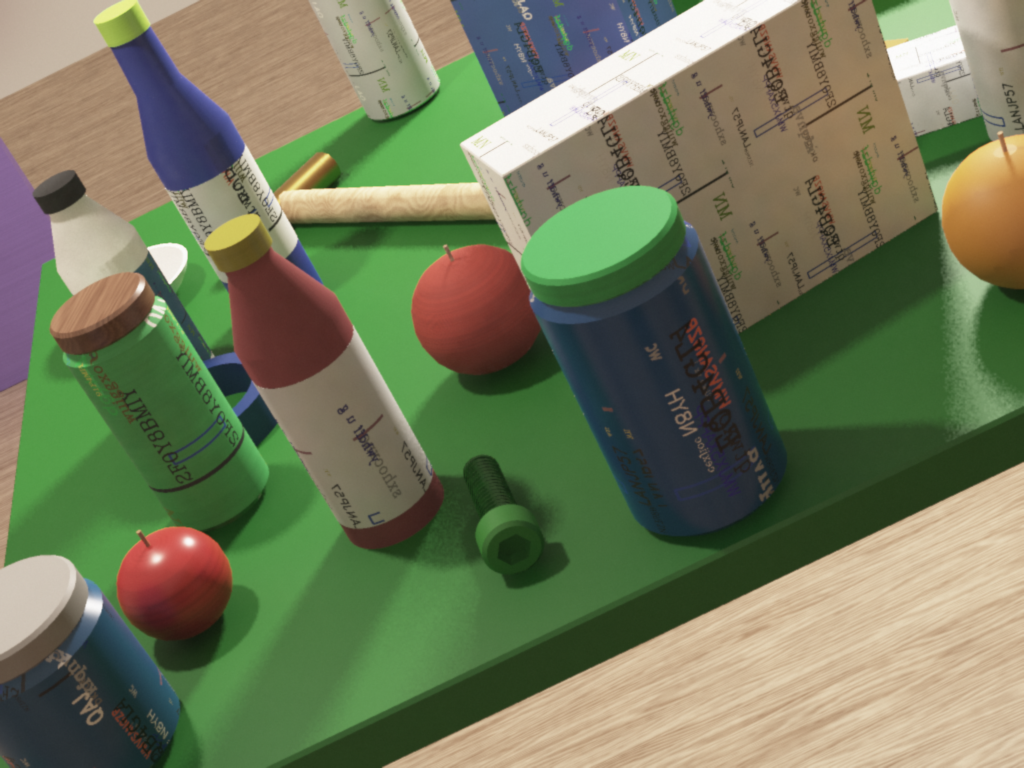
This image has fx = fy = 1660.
For this image, is the bolt at (501, 520) less than 10 in away from the camera?
No.

What distance is there between the spot at pixel (741, 7) and the jar at (160, 401), in inches? Roughly is fine. Leave out the unit.
15

Where along the depth axis is the bottle at (193, 141), counting from the camera, in inches? Roughly is fine. Leave out the unit.
42

Please give distance of the spot at pixel (189, 370) from the bolt at (501, 520). Use inches. Roughly is fine. Leave out the unit.
9

What depth does the camera see the jar at (160, 401) at, in inches? Roughly is fine. Leave out the unit.
36

Please estimate how far the bottle at (193, 141) lies from the spot at pixel (190, 571). Use inches. Roughly is fine. Leave out the unit.
13

Looking at this photo, what's the depth of the spot at pixel (95, 131), in inches? Roughly is fine. Leave out the unit.
187

What distance separates the spot at pixel (190, 571) from the camera, in inches? Roughly is fine. Leave out the unit.
33

